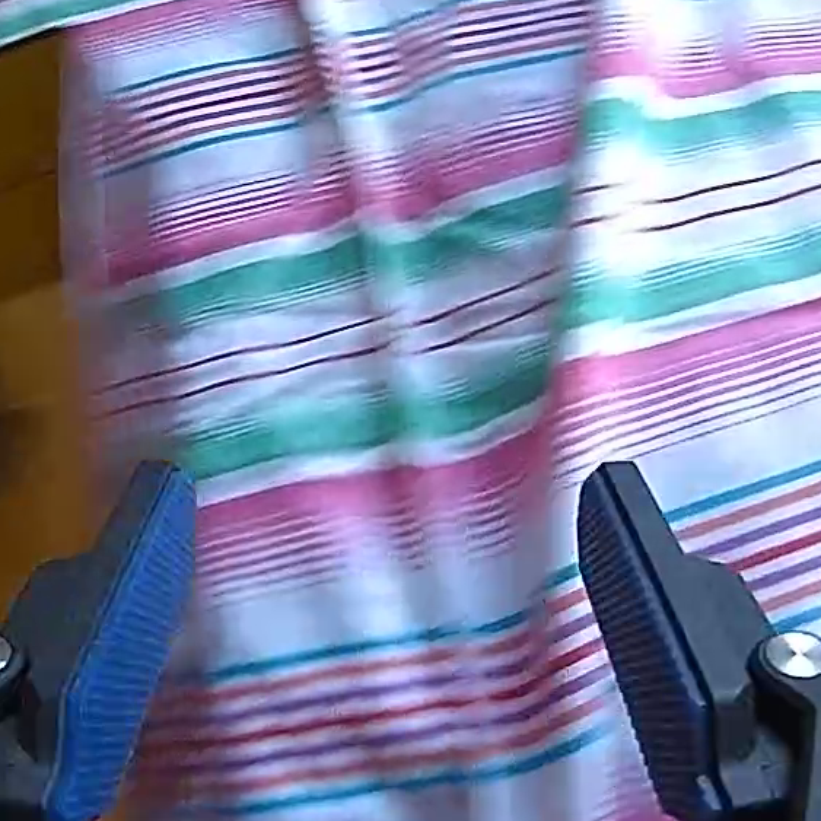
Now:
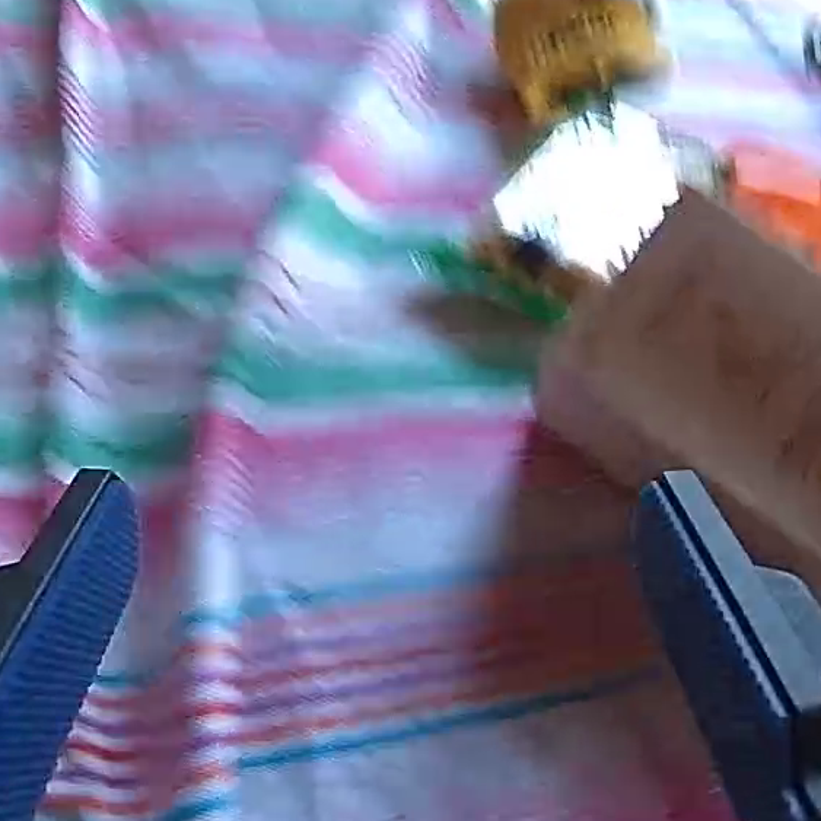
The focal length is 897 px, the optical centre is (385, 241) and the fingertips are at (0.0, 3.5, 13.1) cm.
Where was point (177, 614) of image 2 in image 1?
[548, 554]
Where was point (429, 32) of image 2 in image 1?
out of view
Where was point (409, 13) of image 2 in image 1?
out of view
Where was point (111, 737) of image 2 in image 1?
[496, 679]
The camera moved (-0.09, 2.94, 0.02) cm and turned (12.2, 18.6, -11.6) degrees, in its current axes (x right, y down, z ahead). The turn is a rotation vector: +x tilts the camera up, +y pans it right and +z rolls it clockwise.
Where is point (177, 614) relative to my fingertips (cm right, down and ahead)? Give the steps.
Match in image 1: (548, 554)
Lens distortion: significant, but it mostly cancels in the depth
Without the rotation = (548, 554) rotated by (-12.2, -18.6, 11.6) degrees = (161, 791)
Disparity in y = 791 − 614 = 177 px
Pixels from centre = 791 − 241 = 550 px
Depth = (focal length × move down − pixels from centre × move ahead) / disparity = (897 × 2.94 − 550 × 0.02) / 177 = (2637.18 − 11) / 177 = 2626.18 / 177 = 14.8 cm
Right of the camera ≈ -3.8 cm
Down from the camera ≈ 6.7 cm
From the fingertips = (right, down, depth) − fingertips = (-3.8, 6.7, 14.8) − (0.0, 3.5, 13.1) = (-3.8, 3.2, 1.7) cm
Would the fingertips close on that exact spot? no
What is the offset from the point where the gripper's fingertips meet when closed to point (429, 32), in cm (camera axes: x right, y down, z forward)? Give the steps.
Match in image 1: out of view, so can't triangulate
Depth ≈ 30.6 cm
Right of the camera ≈ 1.5 cm
Down from the camera ≈ -7.3 cm
From the fingertips = (right, down, depth) − fingertips = (1.5, -7.3, 30.6) − (0.0, 3.5, 13.1) = (1.5, -10.8, 17.5) cm
Would the fingertips close on that exact spot? no
